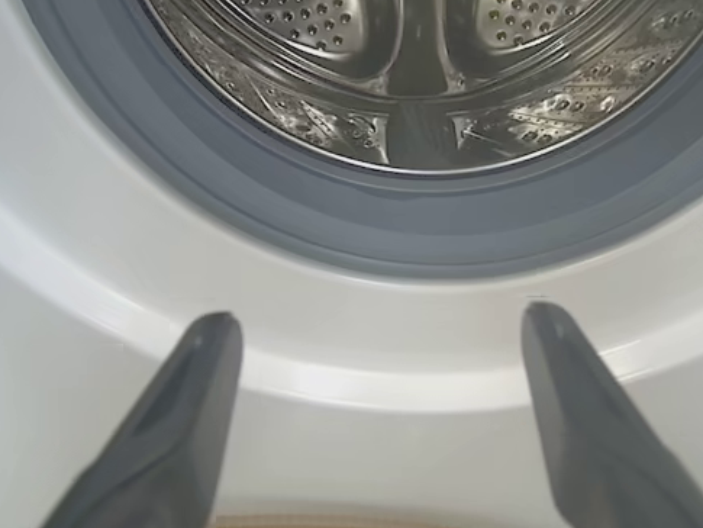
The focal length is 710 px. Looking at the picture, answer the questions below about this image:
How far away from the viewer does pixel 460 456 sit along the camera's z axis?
16.15 inches

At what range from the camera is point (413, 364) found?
15.04 inches

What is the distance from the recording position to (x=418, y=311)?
36.0 centimetres

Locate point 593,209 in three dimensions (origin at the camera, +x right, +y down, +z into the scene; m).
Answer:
(0.109, -0.024, 0.316)

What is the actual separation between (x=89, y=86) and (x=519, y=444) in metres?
0.288

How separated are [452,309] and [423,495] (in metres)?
0.136

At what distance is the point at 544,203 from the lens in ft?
1.070

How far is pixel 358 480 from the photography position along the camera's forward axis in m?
0.425

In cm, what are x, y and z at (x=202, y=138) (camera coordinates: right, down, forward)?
(-5.9, -5.0, 29.0)

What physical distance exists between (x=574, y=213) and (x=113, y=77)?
0.200 m

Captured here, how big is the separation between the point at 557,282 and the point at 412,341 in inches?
3.12

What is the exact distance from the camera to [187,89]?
29.4 centimetres

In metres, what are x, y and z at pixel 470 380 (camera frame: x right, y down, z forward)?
(0.063, 0.062, 0.384)

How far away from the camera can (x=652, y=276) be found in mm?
341

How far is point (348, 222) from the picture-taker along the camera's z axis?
1.058ft

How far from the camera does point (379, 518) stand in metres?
0.443
